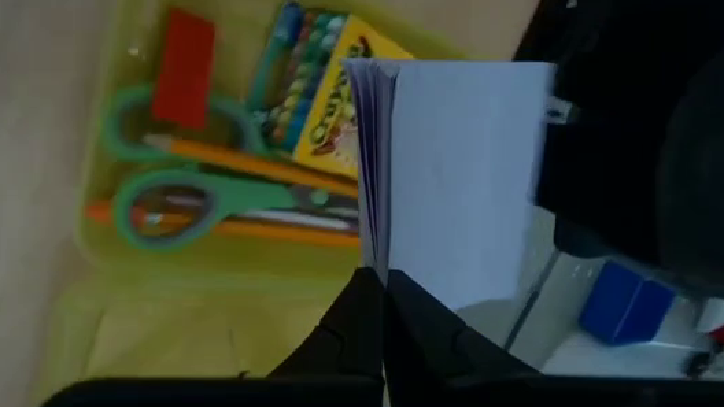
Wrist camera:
> camera to the point at (x=55, y=399) distance pls
(in inches) Number only.
1.3
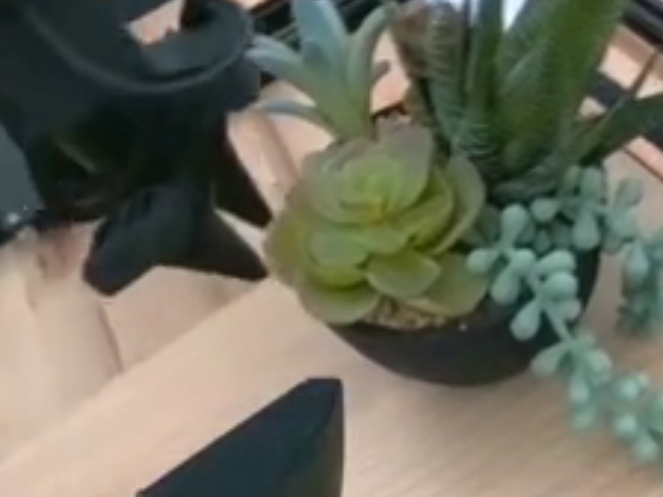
> camera to the point at (x=433, y=122) distance pls
(in inches) Number only.
11.2
